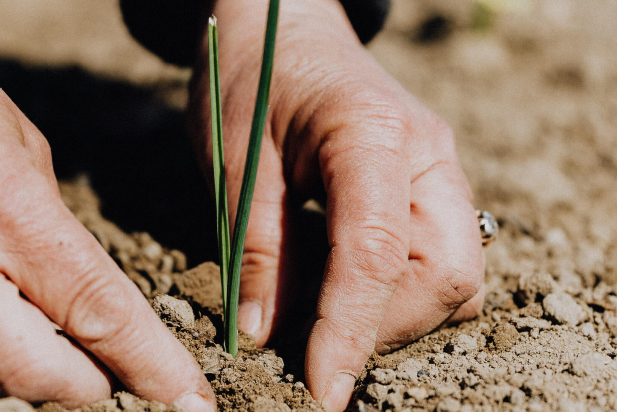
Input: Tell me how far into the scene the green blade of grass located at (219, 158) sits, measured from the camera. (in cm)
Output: about 20.5 centimetres
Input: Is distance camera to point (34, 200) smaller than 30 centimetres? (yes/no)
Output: yes
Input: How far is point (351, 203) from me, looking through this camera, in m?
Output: about 0.217 metres
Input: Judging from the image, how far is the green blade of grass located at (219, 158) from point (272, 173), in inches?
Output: about 2.0 inches
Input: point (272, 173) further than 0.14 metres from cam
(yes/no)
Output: yes
